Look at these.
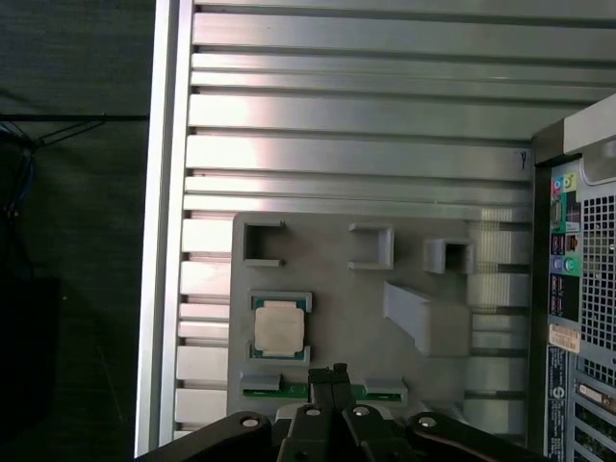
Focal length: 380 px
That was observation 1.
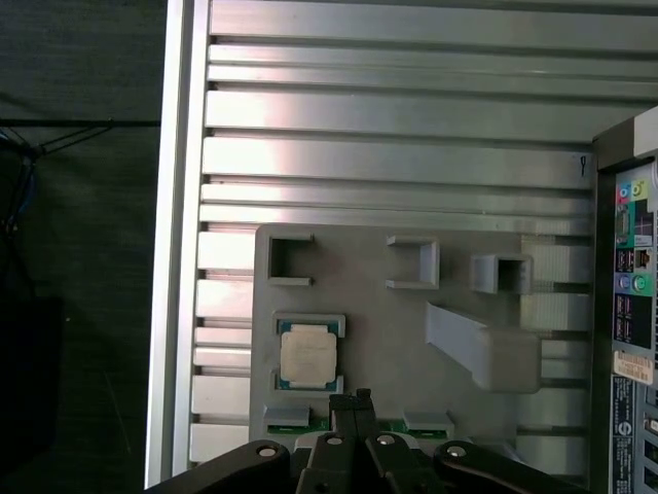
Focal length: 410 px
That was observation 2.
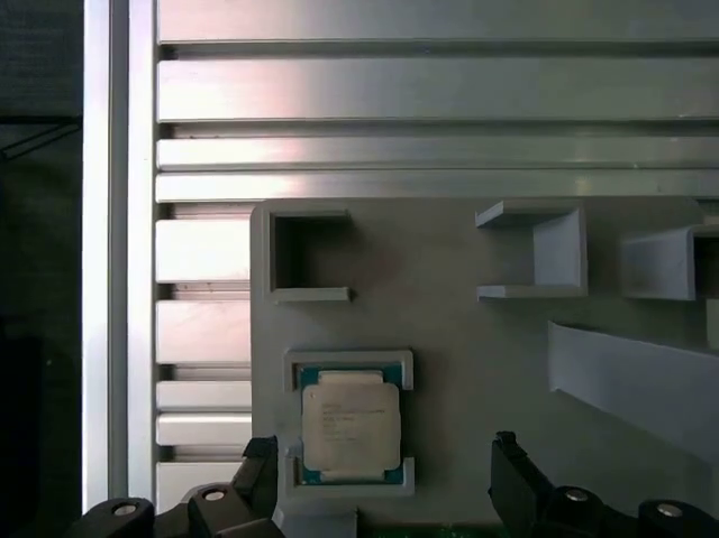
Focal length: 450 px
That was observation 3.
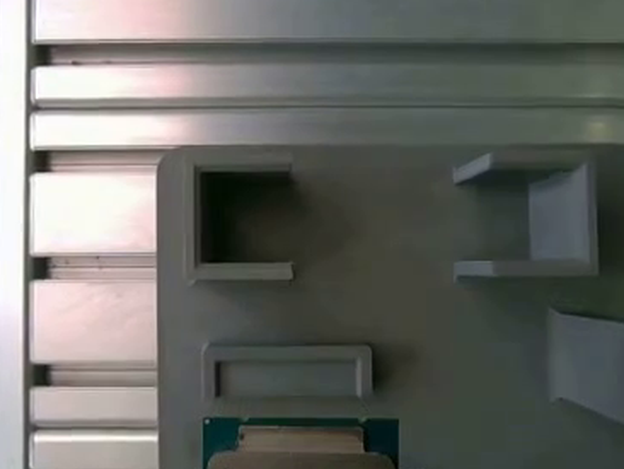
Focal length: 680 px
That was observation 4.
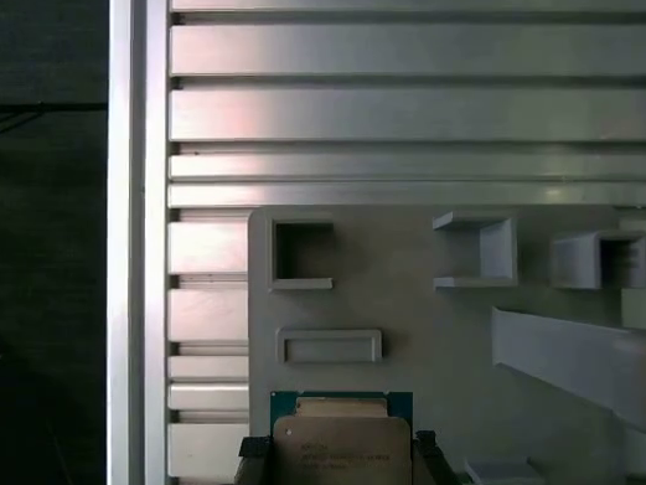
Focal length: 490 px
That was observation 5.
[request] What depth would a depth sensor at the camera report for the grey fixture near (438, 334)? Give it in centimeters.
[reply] 28.5 cm
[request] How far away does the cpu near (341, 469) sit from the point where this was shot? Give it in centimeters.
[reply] 14.8 cm
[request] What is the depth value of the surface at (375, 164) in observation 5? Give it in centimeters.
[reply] 29.9 cm
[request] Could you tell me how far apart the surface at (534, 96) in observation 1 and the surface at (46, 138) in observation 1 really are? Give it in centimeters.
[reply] 126.3 cm
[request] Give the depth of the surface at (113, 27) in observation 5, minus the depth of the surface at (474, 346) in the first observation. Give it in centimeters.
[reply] -5.7 cm
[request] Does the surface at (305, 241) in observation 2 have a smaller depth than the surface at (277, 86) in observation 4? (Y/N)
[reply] N
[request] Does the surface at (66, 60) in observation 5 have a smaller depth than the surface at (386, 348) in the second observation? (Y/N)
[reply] N
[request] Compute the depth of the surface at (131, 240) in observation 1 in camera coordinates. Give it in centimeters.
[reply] 122.4 cm
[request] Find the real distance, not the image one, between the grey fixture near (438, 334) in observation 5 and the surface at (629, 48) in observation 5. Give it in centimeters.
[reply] 21.0 cm
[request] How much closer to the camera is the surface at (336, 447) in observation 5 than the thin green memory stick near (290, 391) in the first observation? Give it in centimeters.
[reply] 18.6 cm
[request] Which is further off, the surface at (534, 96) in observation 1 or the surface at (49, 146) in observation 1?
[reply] the surface at (49, 146) in observation 1
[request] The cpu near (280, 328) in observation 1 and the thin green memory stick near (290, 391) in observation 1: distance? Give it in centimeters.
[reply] 5.6 cm
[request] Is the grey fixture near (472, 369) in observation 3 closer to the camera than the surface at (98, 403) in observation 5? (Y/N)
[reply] Y
